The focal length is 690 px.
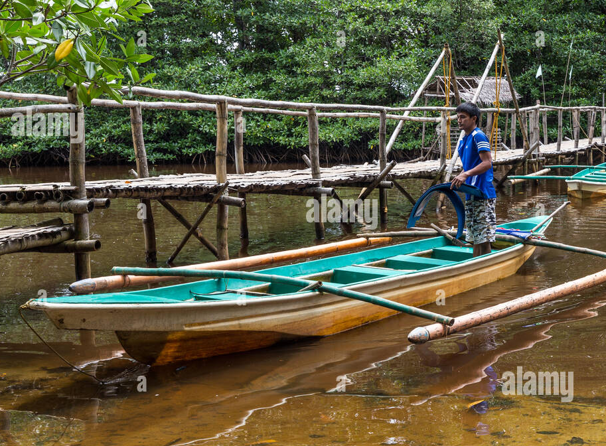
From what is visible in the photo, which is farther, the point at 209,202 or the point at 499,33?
the point at 499,33

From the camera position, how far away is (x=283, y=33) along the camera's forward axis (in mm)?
23185

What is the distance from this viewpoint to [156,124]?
21.9 metres

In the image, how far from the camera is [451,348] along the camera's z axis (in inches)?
199

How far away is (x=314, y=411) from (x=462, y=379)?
3.48ft

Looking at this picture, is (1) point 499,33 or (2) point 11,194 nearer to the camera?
(2) point 11,194

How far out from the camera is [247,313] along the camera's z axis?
4.55m

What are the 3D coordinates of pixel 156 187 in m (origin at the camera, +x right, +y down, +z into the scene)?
(-1.41, -0.34, 6.83)

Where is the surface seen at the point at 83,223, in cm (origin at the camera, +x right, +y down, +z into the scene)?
(-184, 1, 592)

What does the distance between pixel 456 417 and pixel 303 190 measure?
208 inches

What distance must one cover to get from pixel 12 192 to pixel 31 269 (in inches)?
94.5

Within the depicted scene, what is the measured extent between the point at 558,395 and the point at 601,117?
20.3m

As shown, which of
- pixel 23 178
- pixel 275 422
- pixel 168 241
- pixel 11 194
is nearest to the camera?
pixel 275 422

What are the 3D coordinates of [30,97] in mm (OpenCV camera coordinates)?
(-2545, -1176, 6683)

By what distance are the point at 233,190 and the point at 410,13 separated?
14.4m

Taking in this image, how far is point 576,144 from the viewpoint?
17.2m

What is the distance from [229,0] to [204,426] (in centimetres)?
2099

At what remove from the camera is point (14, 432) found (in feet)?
12.2

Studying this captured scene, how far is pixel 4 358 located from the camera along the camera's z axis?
5.04 m

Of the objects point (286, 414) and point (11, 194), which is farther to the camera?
point (11, 194)

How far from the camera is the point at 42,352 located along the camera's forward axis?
5156 millimetres

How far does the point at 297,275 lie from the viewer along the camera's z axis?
565cm

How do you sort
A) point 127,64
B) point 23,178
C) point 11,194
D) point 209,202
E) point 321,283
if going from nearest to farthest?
point 127,64, point 321,283, point 11,194, point 209,202, point 23,178
